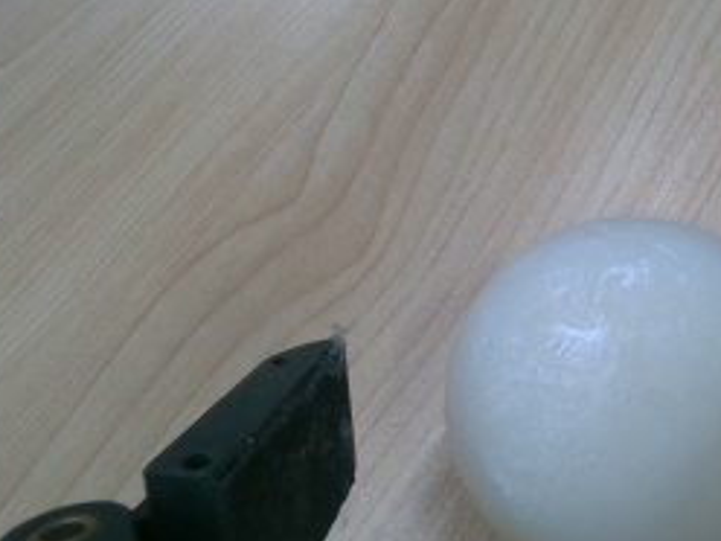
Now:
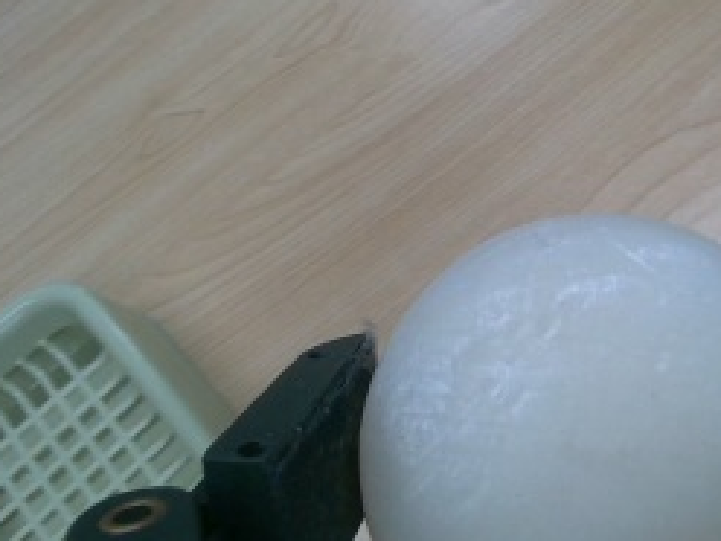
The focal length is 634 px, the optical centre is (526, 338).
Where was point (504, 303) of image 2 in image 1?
moved
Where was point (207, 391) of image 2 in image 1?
out of view
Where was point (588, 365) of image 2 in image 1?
moved
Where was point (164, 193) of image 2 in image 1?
out of view
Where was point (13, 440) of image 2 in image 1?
out of view
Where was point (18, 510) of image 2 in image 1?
out of view
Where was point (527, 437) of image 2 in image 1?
moved
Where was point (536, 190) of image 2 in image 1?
[34, 360]
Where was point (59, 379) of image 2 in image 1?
out of view
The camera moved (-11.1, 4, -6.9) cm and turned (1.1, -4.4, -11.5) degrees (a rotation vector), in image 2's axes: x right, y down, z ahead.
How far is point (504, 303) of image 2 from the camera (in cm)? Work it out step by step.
Match in image 1: it moved, so can't triangulate
Depth: about 7.7 cm
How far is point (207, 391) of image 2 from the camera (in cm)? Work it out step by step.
Match in image 1: out of view, so can't triangulate
Depth: about 20.7 cm
